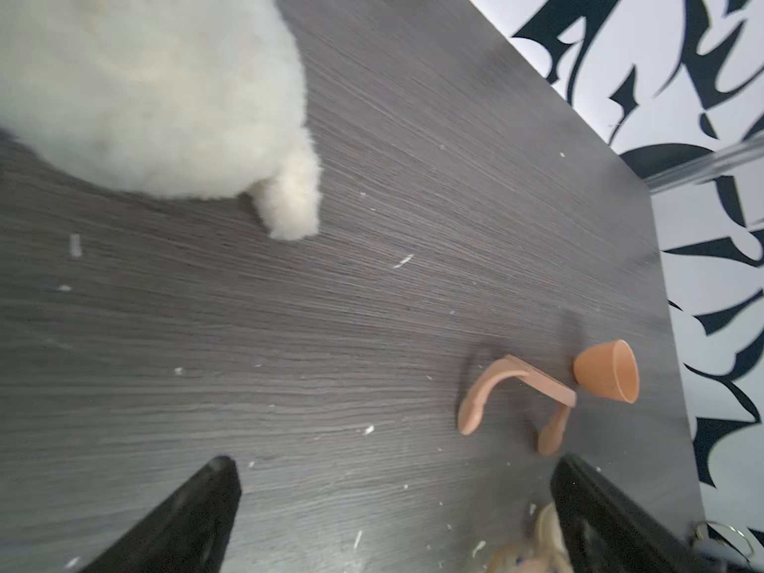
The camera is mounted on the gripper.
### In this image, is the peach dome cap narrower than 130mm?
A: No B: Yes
B

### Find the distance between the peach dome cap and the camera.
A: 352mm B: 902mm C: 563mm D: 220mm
A

